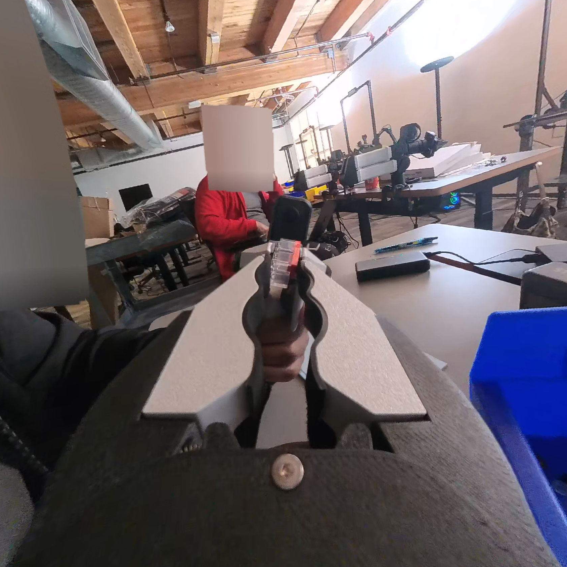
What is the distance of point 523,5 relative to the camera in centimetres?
283.3

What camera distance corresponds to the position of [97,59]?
272.3 centimetres

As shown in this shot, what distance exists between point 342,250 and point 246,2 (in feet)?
15.165

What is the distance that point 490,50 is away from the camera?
322.3cm

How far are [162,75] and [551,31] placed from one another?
16.901 feet

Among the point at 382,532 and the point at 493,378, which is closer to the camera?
the point at 382,532

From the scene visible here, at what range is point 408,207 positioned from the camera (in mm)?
1265

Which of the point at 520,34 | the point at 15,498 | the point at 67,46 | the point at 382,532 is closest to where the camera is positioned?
the point at 382,532

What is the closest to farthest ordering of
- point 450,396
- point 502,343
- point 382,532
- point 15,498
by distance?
1. point 382,532
2. point 450,396
3. point 502,343
4. point 15,498

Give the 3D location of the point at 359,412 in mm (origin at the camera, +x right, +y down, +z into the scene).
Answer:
(19, 31, 65)

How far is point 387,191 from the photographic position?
52.32 inches

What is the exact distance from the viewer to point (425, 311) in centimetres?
37.8

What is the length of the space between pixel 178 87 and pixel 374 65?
3.536 metres

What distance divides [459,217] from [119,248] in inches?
150.31

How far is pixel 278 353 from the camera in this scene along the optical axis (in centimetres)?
24.2

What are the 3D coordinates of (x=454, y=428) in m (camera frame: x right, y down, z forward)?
(0.040, 0.033, 0.061)

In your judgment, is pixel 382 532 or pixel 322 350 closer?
pixel 382 532

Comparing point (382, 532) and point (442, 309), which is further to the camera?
point (442, 309)

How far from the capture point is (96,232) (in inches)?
92.81

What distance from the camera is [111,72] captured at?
4.398m

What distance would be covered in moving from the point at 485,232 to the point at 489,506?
680 mm

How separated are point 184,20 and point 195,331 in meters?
5.666

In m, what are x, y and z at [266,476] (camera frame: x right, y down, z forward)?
(-0.003, 0.036, 0.050)
